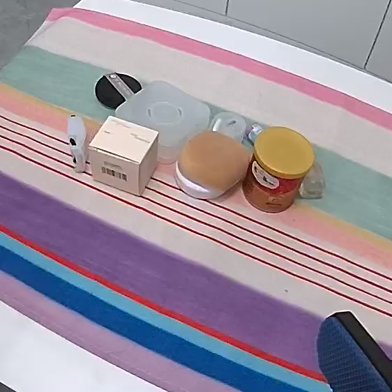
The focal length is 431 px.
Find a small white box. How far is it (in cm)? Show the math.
Pixel: (124, 155)
Edges: (111, 186), (133, 124)
Size in pixels = sqrt((133 - 111)^2 + (186 - 124)^2) = 66 px
Real size ≈ 6.2 cm
Depth = focal length * real size / size in pixels = 431 * 6.2 / 66 = 40.5 cm
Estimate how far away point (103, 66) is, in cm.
52.9
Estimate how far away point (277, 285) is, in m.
0.356
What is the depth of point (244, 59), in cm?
54.3
